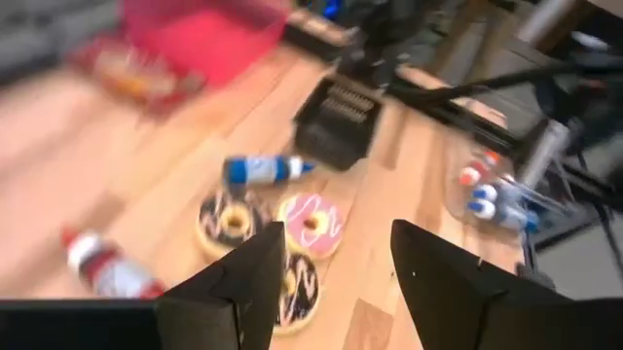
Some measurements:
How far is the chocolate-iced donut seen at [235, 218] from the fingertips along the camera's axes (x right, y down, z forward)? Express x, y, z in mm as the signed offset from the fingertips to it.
-94, 24, 229
